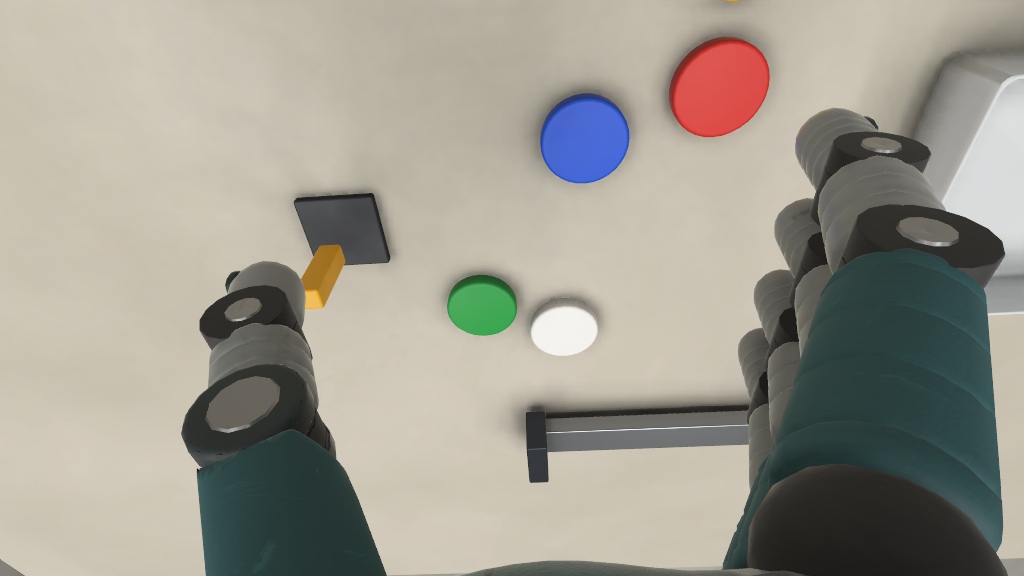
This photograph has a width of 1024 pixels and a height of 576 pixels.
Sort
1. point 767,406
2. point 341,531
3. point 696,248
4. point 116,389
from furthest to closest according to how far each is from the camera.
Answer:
point 116,389
point 696,248
point 767,406
point 341,531

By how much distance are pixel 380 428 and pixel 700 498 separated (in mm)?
408

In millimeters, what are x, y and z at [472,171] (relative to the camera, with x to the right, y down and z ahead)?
(-29, -85, 363)

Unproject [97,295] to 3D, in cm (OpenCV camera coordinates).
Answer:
(-36.1, 0.7, 43.5)

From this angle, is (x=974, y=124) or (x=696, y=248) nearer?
(x=974, y=124)

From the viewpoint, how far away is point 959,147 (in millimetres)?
306

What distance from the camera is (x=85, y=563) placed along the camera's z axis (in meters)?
0.751

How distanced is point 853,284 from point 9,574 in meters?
2.583

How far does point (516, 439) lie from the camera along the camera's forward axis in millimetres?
559

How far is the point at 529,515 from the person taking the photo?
2.167 feet

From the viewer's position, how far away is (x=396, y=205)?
381 mm

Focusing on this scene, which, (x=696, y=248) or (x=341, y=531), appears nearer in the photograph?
(x=341, y=531)

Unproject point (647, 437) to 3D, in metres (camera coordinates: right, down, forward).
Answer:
(0.138, 0.153, 0.510)

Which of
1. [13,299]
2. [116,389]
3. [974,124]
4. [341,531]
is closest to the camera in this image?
[341,531]

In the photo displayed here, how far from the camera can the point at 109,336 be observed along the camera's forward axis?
1.527 ft

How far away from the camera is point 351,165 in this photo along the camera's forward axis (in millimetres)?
361

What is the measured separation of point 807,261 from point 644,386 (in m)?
0.412

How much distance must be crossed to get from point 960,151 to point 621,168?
0.203 meters

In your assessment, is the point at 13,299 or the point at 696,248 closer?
the point at 696,248

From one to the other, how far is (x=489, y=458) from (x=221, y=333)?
504 millimetres

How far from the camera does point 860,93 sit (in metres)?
0.329

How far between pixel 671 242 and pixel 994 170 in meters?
0.226

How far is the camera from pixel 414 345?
47.1 centimetres
